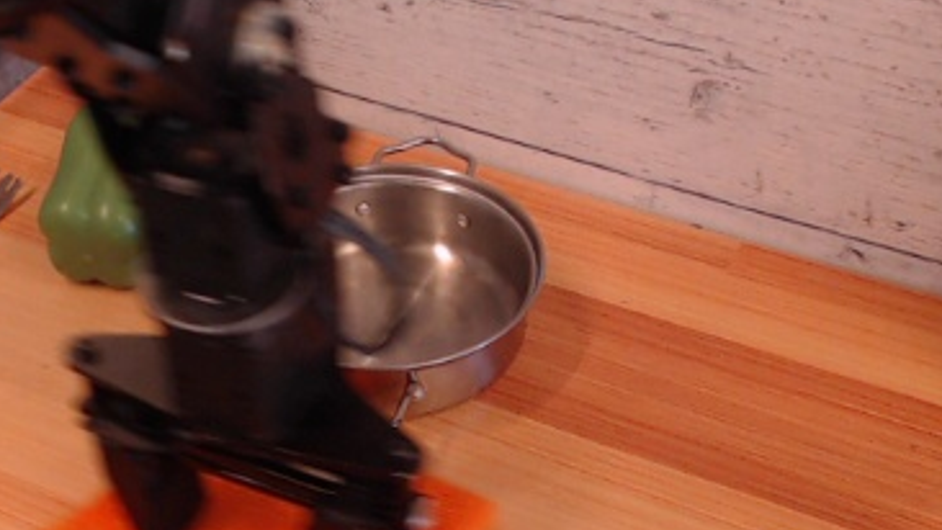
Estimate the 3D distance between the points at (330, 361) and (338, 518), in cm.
4.4
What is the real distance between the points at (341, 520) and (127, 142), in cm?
10.8
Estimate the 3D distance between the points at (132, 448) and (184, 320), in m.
0.070
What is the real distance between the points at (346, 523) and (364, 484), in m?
0.011
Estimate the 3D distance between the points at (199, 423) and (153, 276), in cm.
4.7
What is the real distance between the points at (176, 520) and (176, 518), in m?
0.001
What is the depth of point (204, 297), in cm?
36.3
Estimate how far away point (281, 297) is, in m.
0.363
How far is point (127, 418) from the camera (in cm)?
41.9
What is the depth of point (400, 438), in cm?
39.3
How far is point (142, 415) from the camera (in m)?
0.420
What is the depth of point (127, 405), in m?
0.418
